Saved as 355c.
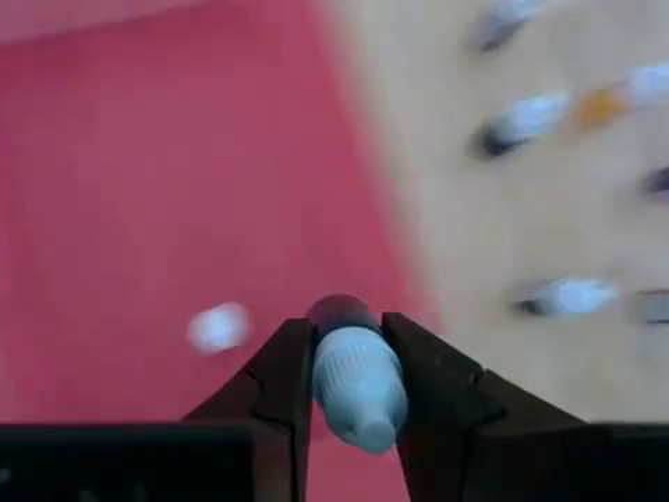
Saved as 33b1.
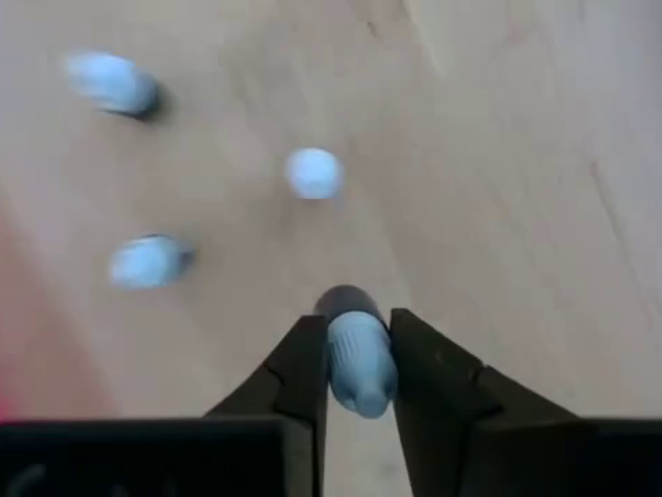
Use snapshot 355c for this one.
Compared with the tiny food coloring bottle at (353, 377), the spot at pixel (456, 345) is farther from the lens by 158 millimetres.
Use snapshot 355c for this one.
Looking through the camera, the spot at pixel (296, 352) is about 80 millimetres away.
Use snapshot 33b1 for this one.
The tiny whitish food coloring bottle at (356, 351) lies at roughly 94 millimetres from the camera.
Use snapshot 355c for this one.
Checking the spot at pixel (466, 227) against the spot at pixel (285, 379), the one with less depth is the spot at pixel (285, 379).
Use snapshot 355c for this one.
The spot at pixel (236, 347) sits 217 millimetres from the camera.
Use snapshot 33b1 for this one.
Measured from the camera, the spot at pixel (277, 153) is 190 millimetres away.
